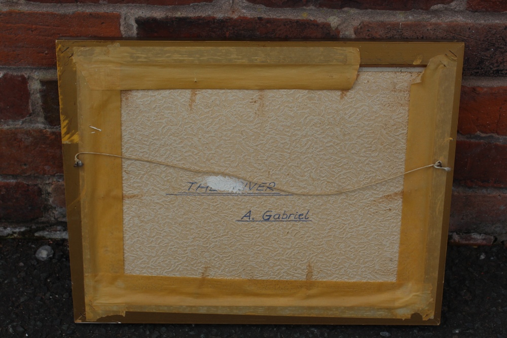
From the viewpoint of this photo, the masking tape strip at pixel (253, 296) is 34.9 in away.
The gold picture frame at pixel (251, 69) lies at roughly 33.1 in from the camera.
The real width of the framed picture back at pixel (257, 179) is roughly 16.8 in.
The longest visible dimension of the masking tape strip at pixel (253, 296) is 15.0 in.
